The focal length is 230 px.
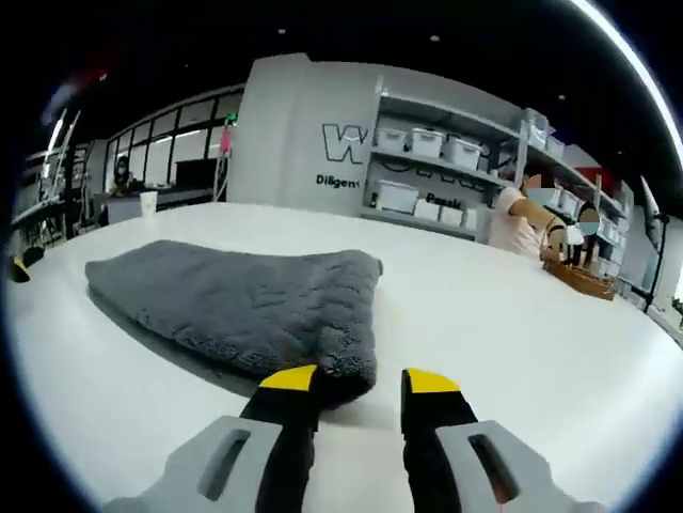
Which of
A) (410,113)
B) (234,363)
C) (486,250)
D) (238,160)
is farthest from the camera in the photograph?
(238,160)

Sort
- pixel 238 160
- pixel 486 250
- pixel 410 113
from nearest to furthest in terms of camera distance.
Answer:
pixel 486 250
pixel 410 113
pixel 238 160

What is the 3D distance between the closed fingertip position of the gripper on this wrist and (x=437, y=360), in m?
0.09

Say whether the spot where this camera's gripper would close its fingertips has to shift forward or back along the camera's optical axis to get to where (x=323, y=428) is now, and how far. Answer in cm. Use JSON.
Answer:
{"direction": "back", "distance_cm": 2.2}

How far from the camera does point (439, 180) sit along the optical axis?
2365mm

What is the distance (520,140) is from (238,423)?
261.6 centimetres

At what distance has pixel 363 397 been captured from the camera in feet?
0.44

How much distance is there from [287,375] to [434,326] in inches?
7.23

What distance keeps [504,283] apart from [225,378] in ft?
1.67

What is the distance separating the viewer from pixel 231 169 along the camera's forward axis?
7.484 ft

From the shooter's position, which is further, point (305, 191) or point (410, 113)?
point (305, 191)

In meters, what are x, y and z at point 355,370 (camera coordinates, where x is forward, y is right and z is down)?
(0.107, 0.002, 0.053)

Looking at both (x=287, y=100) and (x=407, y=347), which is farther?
(x=287, y=100)

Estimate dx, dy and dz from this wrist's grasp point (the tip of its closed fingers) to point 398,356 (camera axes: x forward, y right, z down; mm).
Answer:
(52, 28, 22)

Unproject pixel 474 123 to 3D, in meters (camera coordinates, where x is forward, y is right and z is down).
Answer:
(1.678, 1.207, -1.417)

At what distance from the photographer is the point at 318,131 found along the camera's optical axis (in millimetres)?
2291

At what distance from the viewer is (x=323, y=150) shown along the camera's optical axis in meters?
2.37

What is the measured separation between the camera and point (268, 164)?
90.87 inches

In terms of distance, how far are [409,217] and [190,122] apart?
4093 millimetres

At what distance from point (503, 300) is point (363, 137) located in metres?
2.50

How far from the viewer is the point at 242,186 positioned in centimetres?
236.8

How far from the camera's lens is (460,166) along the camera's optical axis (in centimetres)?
171.5

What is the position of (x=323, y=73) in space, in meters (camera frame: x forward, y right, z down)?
(2.003, -0.356, -2.362)

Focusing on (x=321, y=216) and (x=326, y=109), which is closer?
(x=321, y=216)

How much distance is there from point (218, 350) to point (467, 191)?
2842 millimetres

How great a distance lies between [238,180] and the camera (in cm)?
233.5

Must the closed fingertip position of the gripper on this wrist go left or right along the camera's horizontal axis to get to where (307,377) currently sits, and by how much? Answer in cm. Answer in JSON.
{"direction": "left", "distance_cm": 3.2}
